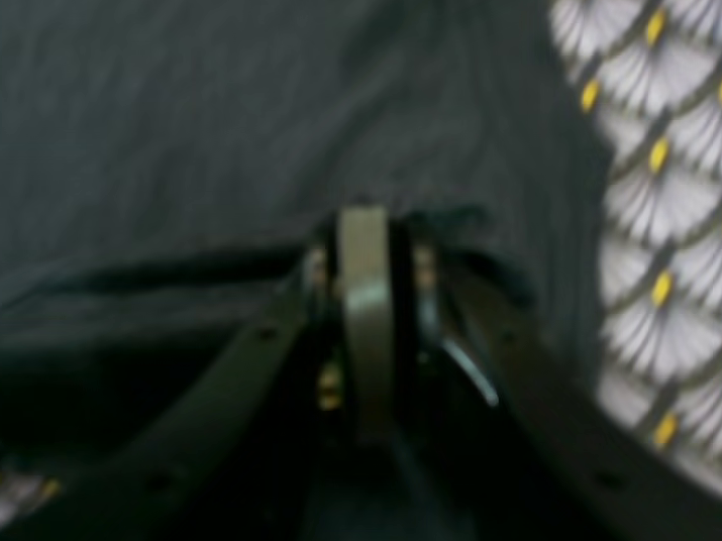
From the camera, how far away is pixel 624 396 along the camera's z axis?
0.164m

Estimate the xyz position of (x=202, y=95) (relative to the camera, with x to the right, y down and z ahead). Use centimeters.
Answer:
(-6.6, -7.4, 24.0)

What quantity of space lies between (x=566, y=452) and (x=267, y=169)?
18.3cm

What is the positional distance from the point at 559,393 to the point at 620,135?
133 millimetres

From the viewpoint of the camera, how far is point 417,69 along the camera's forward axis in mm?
205

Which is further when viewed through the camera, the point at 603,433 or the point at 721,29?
the point at 721,29

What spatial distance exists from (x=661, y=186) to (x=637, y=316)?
0.041m

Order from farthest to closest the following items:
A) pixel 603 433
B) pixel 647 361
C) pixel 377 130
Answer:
1. pixel 377 130
2. pixel 647 361
3. pixel 603 433

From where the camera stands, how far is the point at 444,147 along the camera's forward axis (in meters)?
0.197

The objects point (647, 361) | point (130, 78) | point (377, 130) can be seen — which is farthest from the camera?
point (130, 78)

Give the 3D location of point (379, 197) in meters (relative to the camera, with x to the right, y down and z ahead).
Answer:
(0.007, -0.026, 0.203)

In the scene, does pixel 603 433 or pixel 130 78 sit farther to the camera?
pixel 130 78

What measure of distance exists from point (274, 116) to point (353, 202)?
52 mm

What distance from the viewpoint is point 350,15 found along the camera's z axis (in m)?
0.219

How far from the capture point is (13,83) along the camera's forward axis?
0.285m

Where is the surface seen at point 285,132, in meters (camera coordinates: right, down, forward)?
(-0.029, -0.054, 0.222)

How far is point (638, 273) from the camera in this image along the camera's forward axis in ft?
0.549

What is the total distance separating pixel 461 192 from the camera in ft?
0.630

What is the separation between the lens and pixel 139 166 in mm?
247

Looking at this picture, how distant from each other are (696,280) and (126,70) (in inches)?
9.68

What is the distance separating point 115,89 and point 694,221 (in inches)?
9.52

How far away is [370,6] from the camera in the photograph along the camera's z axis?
0.216 meters

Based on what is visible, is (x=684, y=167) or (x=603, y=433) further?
(x=684, y=167)
